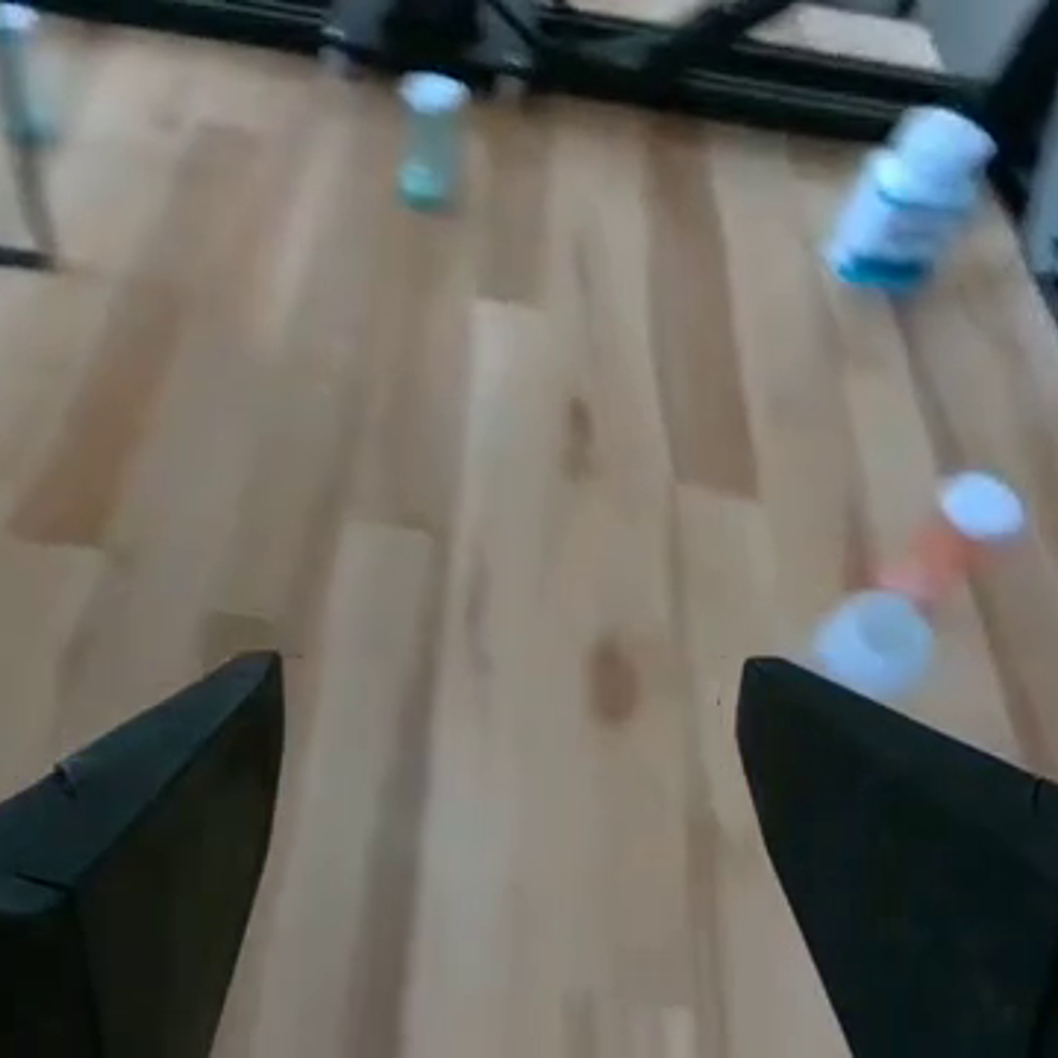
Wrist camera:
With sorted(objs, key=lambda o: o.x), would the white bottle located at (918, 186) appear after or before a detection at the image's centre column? after
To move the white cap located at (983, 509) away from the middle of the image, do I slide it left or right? right
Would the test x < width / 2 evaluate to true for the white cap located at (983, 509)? no
